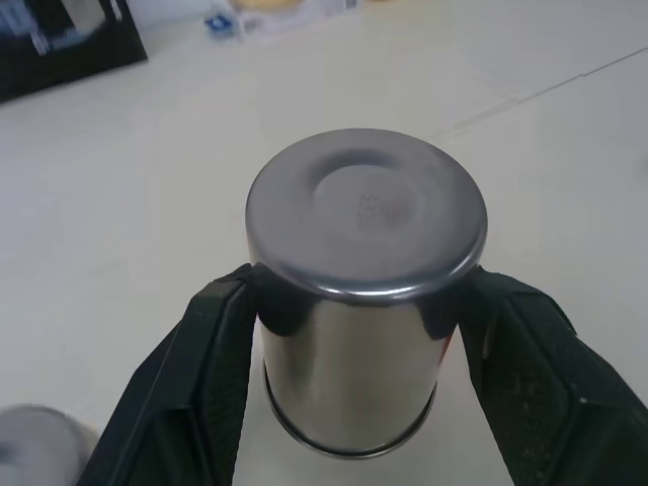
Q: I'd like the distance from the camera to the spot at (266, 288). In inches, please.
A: 3.3 in.
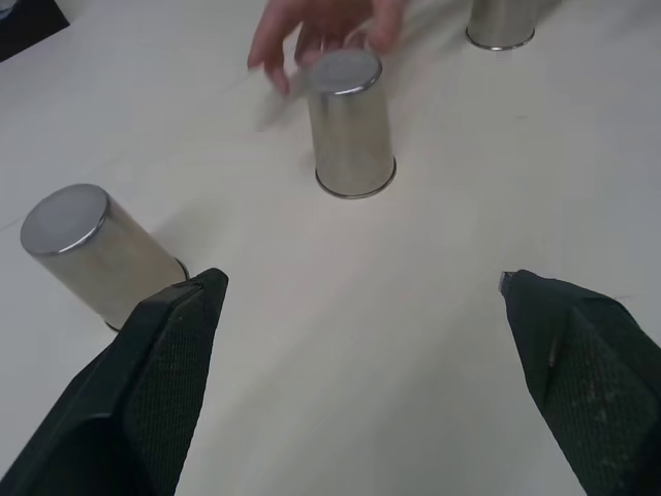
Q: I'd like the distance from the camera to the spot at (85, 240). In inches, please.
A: 7.9 in.
